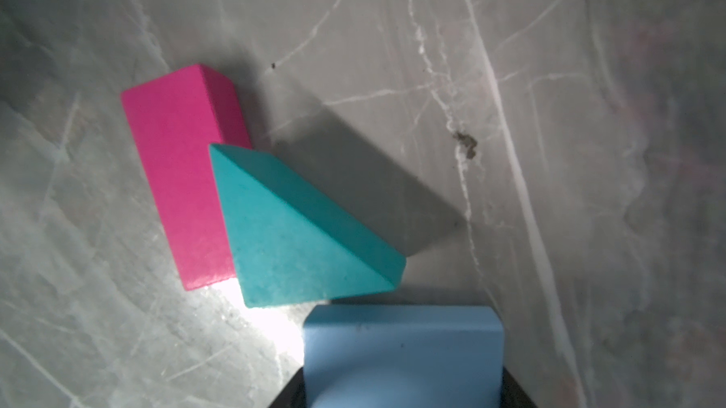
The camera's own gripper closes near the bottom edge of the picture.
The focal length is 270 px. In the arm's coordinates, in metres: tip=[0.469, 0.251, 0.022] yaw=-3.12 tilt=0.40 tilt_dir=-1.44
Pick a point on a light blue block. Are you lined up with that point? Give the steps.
Light blue block: pixel (400, 360)
Spot straight below the gripper: (400, 386)
Error right in the picture: about -0.001 m
Error up in the picture: about 0.015 m
Picture right, in the arm's axes = (cos(yaw), sin(yaw)) = (cos(-3.12), sin(-3.12)) = (-1.000, -0.022)
Picture up, in the arm's axes = (-sin(yaw), cos(yaw)) = (0.022, -1.000)
Move = error right * picture right + error up * picture up = -0.001 * (-1.000, -0.022) + 0.015 * (0.022, -1.000) = (0.001, -0.015) m
Target = tip + move = (0.469, 0.251) + (0.001, -0.015) = (0.470, 0.236) m
Length of the move = sqrt(0.001^2 + (-0.015)^2) = 0.015 m
Lined up (within 0.02 m)? 0.015 < 0.02, so yes
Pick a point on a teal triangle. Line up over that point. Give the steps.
Teal triangle: pixel (287, 242)
Spot straight below the gripper: (400, 386)
Error right in the picture: about -0.029 m
Error up in the picture: about 0.049 m
Picture right, in the arm's axes = (cos(yaw), sin(yaw)) = (cos(-3.12), sin(-3.12)) = (-1.000, -0.022)
Picture up, in the arm's axes = (-sin(yaw), cos(yaw)) = (0.022, -1.000)
Move = error right * picture right + error up * picture up = -0.029 * (-1.000, -0.022) + 0.049 * (0.022, -1.000) = (0.030, -0.048) m
Target = tip + move = (0.469, 0.251) + (0.030, -0.048) = (0.499, 0.203) m
Length of the move = sqrt(0.030^2 + (-0.048)^2) = 0.057 m
Lined up to begin with (within 0.02 m)? 0.057 >= 0.02, so no
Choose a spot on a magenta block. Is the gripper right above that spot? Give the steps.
Magenta block: pixel (178, 171)
Spot straight below the gripper: (400, 386)
Error right in the picture: about -0.068 m
Error up in the picture: about 0.067 m
Picture right, in the arm's axes = (cos(yaw), sin(yaw)) = (cos(-3.12), sin(-3.12)) = (-1.000, -0.022)
Picture up, in the arm's axes = (-sin(yaw), cos(yaw)) = (0.022, -1.000)
Move = error right * picture right + error up * picture up = -0.068 * (-1.000, -0.022) + 0.067 * (0.022, -1.000) = (0.069, -0.066) m
Target = tip + move = (0.469, 0.251) + (0.069, -0.066) = (0.538, 0.185) m
Length of the move = sqrt(0.069^2 + (-0.066)^2) = 0.095 m
Lined up (within 0.02 m)? 0.095 >= 0.02, so no
